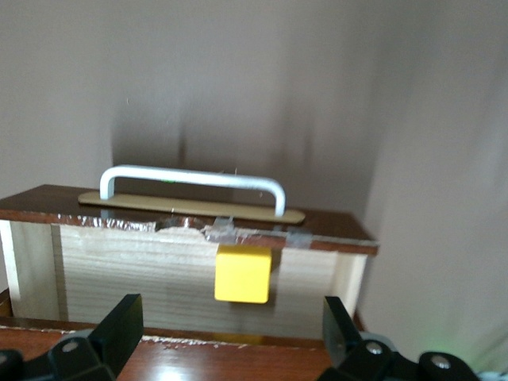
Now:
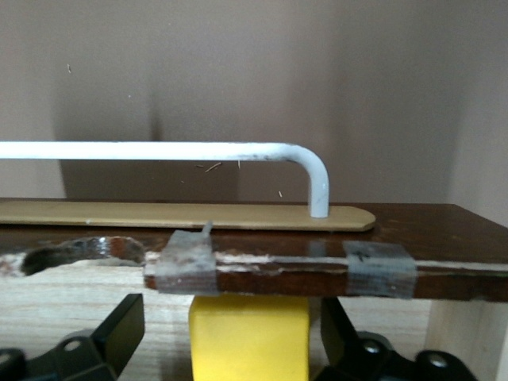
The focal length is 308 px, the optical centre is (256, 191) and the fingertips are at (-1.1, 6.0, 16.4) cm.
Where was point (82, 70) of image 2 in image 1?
[136, 103]
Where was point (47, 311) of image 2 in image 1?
[125, 255]
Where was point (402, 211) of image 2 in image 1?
[320, 215]
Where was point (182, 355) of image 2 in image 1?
[200, 284]
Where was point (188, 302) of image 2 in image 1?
[208, 254]
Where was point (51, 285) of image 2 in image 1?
[130, 240]
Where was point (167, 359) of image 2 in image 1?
[191, 286]
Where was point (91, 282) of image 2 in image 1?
[154, 240]
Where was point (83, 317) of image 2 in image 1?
[146, 259]
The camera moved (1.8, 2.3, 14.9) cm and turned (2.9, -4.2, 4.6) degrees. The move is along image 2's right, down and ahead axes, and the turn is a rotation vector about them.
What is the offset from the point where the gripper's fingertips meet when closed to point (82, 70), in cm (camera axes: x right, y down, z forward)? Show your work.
Same point in image 1: (136, 103)
Lens distortion: small
Corrected for the turn = (136, 103) rotated by (-2.9, 4.2, -4.6) degrees = (157, 130)
Disparity in x = 157 - 82 = 75 px
Pixels from centre = 157 - 256 = -99 px
Depth = (focal length × move right - pixels from centre × move ahead) / disparity = (308 × 1.8 - (-99) × 14.9) / 75 = (554.4 - (-1475.1)) / 75 = 2029.5 / 75 = 27.1 cm
Right of the camera ≈ -15.4 cm
Down from the camera ≈ -10.8 cm
From the fingertips = (right, down, depth) - fingertips = (-15.4, -10.8, 27.1) - (-1.1, 6.0, 16.4) = (-14.3, -16.8, 10.7) cm
Is that point where the fingertips would close? no
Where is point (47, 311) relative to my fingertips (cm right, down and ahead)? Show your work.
Same point in image 1: (125, 255)
Lens distortion: small
Corrected for the turn = (125, 255) rotated by (-2.9, 4.2, -4.6) degrees = (155, 279)
Disparity in x = 155 - 47 = 108 px
Pixels from centre = 155 - 256 = -101 px
Depth = (focal length × move right - pixels from centre × move ahead) / disparity = (308 × 1.8 - (-101) × 14.9) / 108 = (554.4 - (-1504.9)) / 108 = 2059.3 / 108 = 19.1 cm
Right of the camera = (x - centre x) × depth / focal length = (47 - 256) × 19.1 / 308 = -13.0 cm
Down from the camera = (y - centre y) × depth / focal length = (311 - 191) × 19.1 / 308 = 7.4 cm
From the fingertips = (right, down, depth) - fingertips = (-13.0, 7.4, 19.1) - (-1.1, 6.0, 16.4) = (-11.9, 1.4, 2.7) cm
Is that point where the fingertips would close? no
